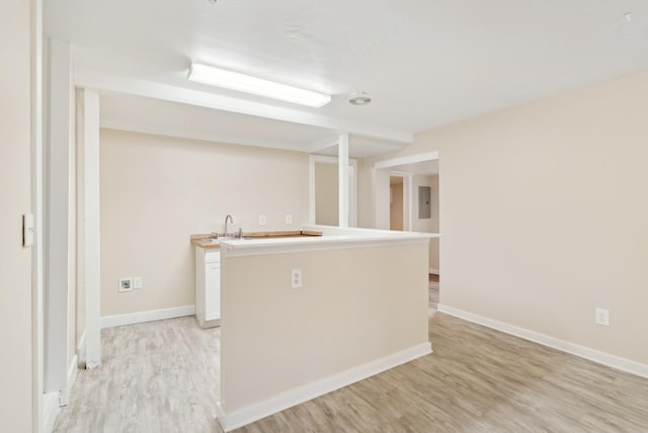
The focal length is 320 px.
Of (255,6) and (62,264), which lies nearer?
(255,6)

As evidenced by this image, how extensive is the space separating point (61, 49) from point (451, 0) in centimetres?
235

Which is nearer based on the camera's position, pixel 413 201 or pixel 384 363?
pixel 384 363

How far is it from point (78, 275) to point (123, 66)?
1.67 m

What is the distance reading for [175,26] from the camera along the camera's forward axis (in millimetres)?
1849

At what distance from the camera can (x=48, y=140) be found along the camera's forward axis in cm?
201

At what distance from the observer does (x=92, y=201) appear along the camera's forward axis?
2.48m

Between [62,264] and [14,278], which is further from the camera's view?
[62,264]

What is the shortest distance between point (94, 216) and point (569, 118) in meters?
4.04

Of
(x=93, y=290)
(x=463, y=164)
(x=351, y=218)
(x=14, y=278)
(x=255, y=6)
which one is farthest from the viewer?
(x=351, y=218)

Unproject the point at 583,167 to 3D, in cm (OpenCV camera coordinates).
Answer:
(221, -41, 273)

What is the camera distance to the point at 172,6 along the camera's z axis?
1.67 metres

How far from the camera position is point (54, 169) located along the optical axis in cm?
202

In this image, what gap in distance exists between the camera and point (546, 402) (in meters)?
2.08

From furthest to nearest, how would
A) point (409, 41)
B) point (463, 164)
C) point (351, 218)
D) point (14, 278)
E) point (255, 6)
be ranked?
point (351, 218), point (463, 164), point (409, 41), point (255, 6), point (14, 278)

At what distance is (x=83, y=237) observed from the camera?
269 centimetres

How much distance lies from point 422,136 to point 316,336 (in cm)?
306

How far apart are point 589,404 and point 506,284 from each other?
1330mm

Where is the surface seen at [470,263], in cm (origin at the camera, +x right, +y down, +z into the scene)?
(165, 53, 363)

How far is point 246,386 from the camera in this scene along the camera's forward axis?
1.90 metres

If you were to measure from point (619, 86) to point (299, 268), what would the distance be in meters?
2.87

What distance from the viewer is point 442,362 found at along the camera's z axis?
262cm

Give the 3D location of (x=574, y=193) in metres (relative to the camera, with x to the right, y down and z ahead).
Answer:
(2.17, -0.20, 2.79)
